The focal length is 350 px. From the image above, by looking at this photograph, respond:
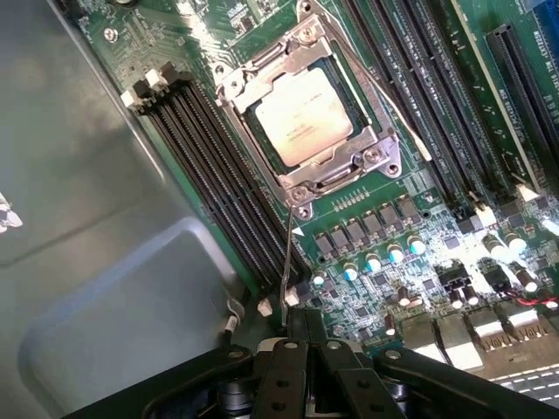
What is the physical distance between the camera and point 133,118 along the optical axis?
0.211 meters

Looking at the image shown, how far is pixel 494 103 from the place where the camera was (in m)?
0.143

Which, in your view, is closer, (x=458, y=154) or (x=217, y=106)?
(x=458, y=154)

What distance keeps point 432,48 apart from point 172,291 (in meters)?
0.177

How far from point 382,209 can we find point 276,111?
0.079m

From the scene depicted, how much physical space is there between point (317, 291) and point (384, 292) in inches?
1.66

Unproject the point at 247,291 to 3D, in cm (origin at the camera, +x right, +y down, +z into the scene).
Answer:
(-2.2, 5.4, 23.6)

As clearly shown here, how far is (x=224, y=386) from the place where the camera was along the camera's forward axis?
0.093 meters

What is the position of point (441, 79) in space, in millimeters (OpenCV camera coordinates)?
(79, -65, 165)

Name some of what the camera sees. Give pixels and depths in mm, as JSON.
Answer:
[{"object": "thin metal socket lever", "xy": [287, 253], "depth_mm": 208}, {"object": "grey case wall", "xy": [88, 219], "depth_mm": 155}, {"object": "cpu", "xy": [301, 118], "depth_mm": 182}, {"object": "green motherboard", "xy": [419, 210], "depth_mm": 192}]

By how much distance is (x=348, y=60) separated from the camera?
0.565 ft

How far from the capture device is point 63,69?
0.182 m

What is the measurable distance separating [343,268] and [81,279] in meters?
0.142

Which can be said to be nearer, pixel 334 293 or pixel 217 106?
pixel 217 106

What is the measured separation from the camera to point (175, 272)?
19.1cm

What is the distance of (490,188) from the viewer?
0.567 ft

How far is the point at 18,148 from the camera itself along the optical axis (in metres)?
0.140

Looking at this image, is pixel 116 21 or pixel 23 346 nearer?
pixel 23 346
